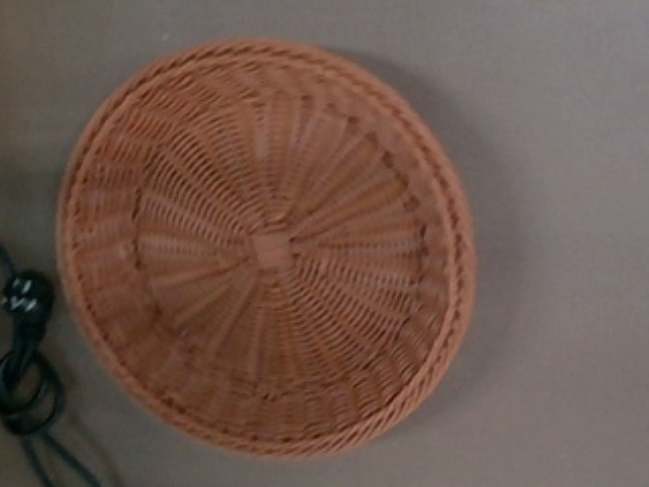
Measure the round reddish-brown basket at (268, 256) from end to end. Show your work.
Physical span ≈ 28.6 cm
Endpoints: (266, 41), (266, 455)
Span in the image = 455 − 41 = 414 px
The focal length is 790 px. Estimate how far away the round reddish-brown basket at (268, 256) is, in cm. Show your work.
Distance = focal length × physical span ÷ span in the image = 790 × 28.6 ÷ 414 = 54.6 cm
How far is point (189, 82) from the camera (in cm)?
52.1
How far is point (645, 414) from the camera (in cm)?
56.8
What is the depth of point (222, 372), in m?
0.597
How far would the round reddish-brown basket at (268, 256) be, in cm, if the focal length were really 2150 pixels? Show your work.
Distance = focal length × physical span ÷ span in the image = 2150 × 28.6 ÷ 414 = 148.5 cm
